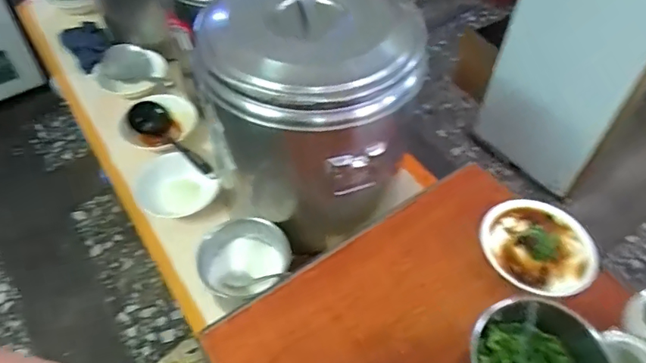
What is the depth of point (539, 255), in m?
0.78
